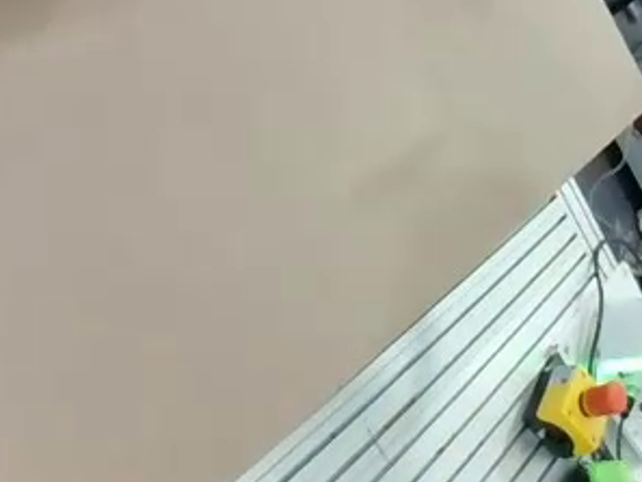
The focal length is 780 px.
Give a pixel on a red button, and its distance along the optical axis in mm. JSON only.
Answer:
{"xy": [612, 398], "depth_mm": 795}

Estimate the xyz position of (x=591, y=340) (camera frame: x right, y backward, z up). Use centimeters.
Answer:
(34.7, -96.5, -12.6)

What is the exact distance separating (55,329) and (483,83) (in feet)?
1.600

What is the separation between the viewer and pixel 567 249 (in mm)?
990

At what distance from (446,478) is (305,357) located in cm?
31.2

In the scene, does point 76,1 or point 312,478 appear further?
point 312,478

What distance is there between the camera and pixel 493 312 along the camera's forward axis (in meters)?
0.863

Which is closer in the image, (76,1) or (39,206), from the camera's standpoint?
(39,206)

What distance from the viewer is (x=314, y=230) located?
0.553 m

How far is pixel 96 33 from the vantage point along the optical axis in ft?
1.589

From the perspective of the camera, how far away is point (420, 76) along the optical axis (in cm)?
68.0

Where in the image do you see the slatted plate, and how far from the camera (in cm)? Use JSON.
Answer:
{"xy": [372, 461], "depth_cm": 70.2}

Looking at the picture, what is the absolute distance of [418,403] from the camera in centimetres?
75.5

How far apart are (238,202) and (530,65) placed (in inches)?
16.99

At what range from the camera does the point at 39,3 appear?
46.3 centimetres

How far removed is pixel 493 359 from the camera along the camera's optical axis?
0.841 meters

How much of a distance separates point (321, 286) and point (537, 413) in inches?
16.51

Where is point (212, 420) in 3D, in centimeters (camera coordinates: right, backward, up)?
(-6.5, -46.0, -10.7)

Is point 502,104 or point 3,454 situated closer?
point 3,454
